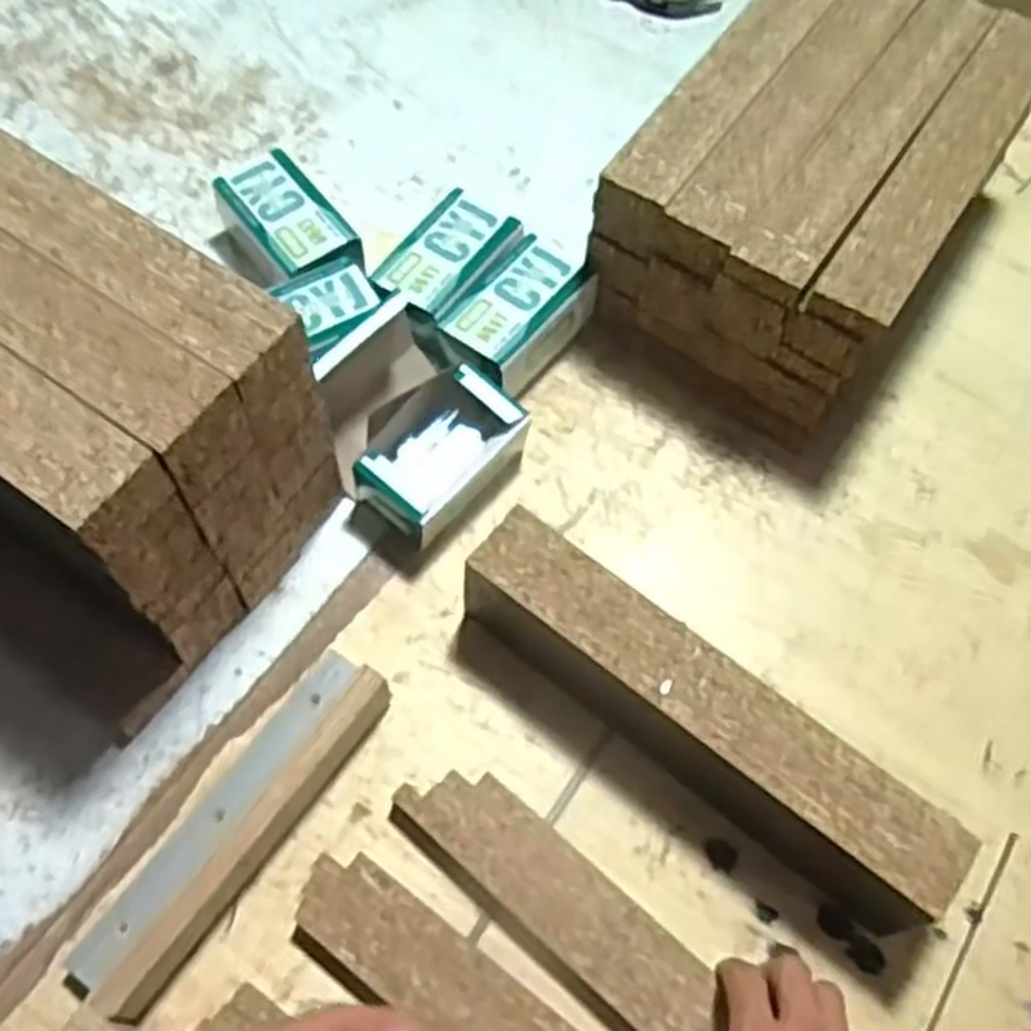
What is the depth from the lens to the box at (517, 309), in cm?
71.9
